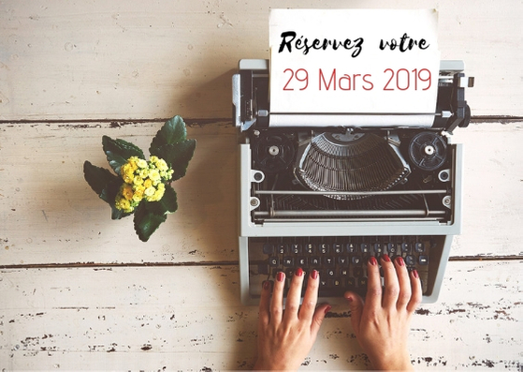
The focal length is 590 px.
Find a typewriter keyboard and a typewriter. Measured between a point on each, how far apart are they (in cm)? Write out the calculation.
Typewriter keyboard: at (339, 259), depth ≈ 79.3 cm
Typewriter: at (346, 189), depth ≈ 76.3 cm
Difference across the image ≈ 9.4 cm
Depth difference = 79.3 − 76.3 = 3.0 cm
Straight-line distance = √(difference across the image² + depth difference²) = √(9.4² + 3.0²) = 9.9 cm
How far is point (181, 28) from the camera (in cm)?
82.2
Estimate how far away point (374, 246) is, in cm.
79.6
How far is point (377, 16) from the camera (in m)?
0.705
